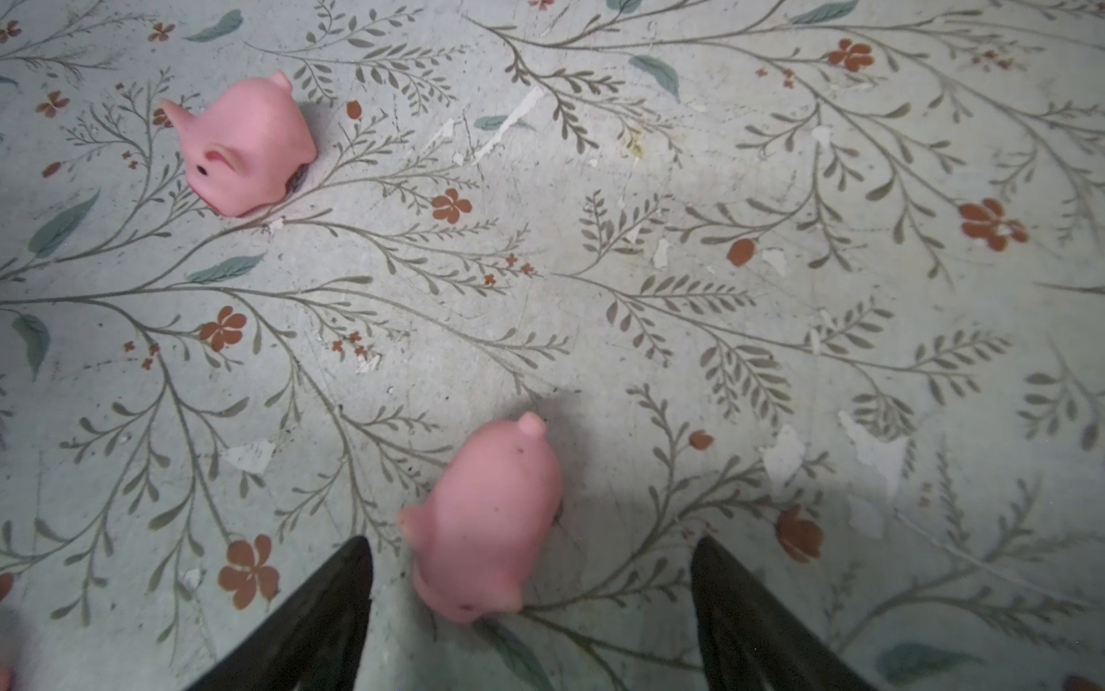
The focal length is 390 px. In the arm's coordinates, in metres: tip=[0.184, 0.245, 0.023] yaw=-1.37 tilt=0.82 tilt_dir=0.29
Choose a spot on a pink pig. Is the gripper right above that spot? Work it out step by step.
Pink pig: at (487, 520)
Where the gripper would land: (528, 557)
Offset right in the picture ≈ -0.009 m
Offset up in the picture ≈ 0.008 m
Picture right, in the arm's axes = (cos(yaw), sin(yaw)) = (cos(-1.37), sin(-1.37)) = (0.199, -0.980)
Picture up, in the arm's axes = (-sin(yaw), cos(yaw)) = (0.980, 0.199)
Move = offset right · picture right + offset up · picture up = -0.009 · (0.199, -0.980) + 0.008 · (0.980, 0.199) = (0.006, 0.010) m
Target = tip + move = (0.184, 0.245) + (0.006, 0.010) = (0.190, 0.255) m
Length of the move = √(0.006² + 0.010²) = 0.012 m
Lined up (within 0.02 m)? 0.012 < 0.02, so yes
